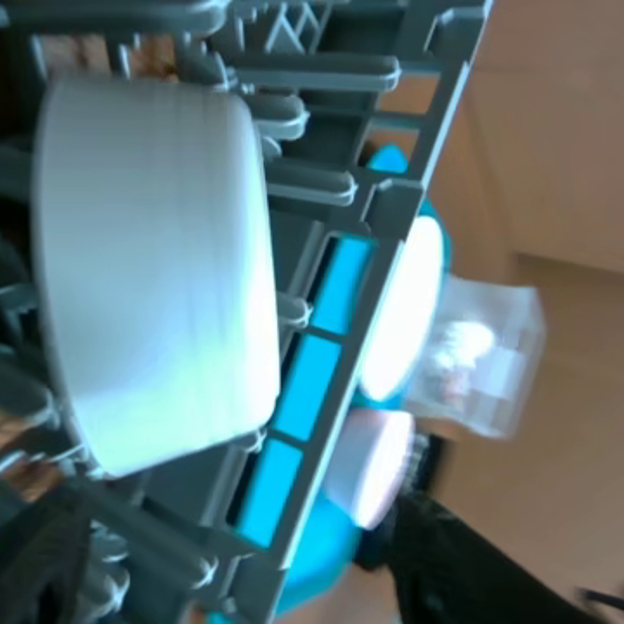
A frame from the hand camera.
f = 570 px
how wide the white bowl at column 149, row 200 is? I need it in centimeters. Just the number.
5.1

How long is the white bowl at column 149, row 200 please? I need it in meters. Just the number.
0.090

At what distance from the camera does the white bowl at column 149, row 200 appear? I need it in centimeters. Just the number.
12.1

